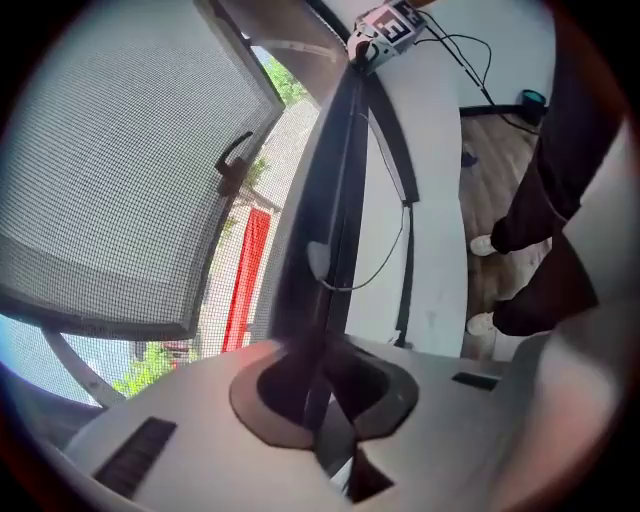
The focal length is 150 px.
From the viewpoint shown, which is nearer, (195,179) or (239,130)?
(195,179)

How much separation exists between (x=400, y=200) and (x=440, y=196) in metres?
0.27

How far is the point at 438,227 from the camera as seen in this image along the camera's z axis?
77.7 centimetres

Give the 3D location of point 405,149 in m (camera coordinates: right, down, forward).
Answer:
(0.413, -0.516, 0.589)

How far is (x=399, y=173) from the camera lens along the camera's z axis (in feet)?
2.39

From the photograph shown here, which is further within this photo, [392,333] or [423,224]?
[423,224]

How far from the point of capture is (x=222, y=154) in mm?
293

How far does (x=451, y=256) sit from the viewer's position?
699mm

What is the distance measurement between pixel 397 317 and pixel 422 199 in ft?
2.53

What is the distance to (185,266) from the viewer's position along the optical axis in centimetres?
27.4

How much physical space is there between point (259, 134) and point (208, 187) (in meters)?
0.24

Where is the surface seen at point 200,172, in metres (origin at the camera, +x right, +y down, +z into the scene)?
(-0.284, -0.196, 0.274)

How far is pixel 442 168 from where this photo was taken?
61.3 cm

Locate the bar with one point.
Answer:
[328,219]

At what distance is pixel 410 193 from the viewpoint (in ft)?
2.77

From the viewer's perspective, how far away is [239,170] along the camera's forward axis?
345 mm

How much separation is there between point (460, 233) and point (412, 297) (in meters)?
0.48
